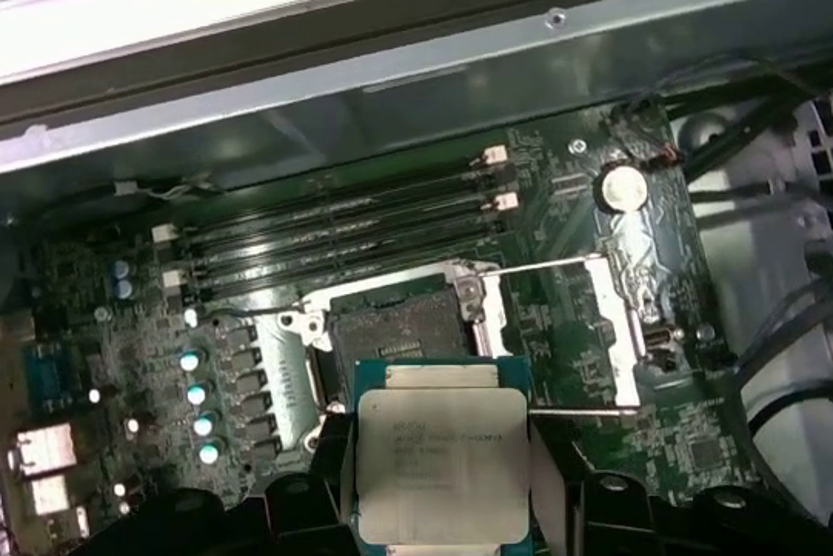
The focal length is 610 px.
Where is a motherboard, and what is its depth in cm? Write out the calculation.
Pixel: (196, 338)
Edges: (19, 417), (711, 292)
Apparent size = sqrt((711 - 19)**2 + (417 - 292)**2) = 703 px
True size ~ 30.6 cm
Depth = focal length * true size / apparent size = 610 * 30.6 / 703 = 26.6 cm
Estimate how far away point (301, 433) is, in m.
0.272
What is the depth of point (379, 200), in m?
0.277
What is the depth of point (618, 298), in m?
0.227
